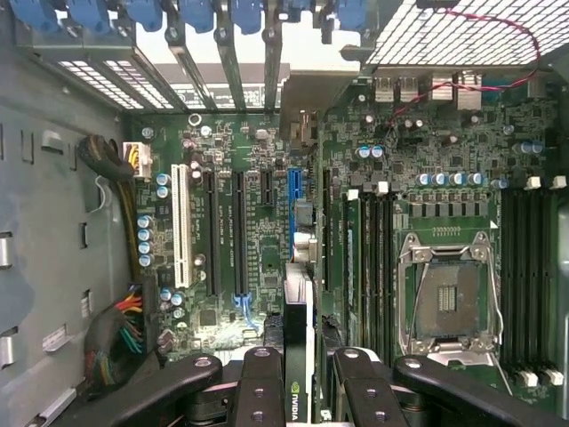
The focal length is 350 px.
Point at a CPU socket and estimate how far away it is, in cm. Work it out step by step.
Location: (447, 298)
Edge pixels: (447, 244), (450, 360)
Size in the image = sqrt((450 - 447)^2 + (360 - 244)^2) = 116 px
Real size: about 8.7 cm
Distance = focal length * real size / size in the image = 350 * 8.7 / 116 = 26.2 cm
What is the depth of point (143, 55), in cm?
15.5
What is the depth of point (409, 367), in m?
0.098
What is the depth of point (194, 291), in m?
0.257
